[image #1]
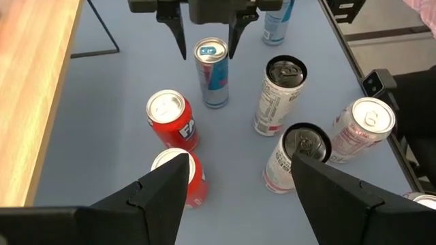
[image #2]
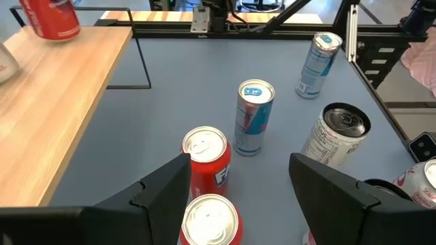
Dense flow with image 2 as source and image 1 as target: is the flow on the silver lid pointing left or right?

left

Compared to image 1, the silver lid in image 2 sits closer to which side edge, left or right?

right

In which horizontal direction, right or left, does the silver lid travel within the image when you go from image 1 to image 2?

right

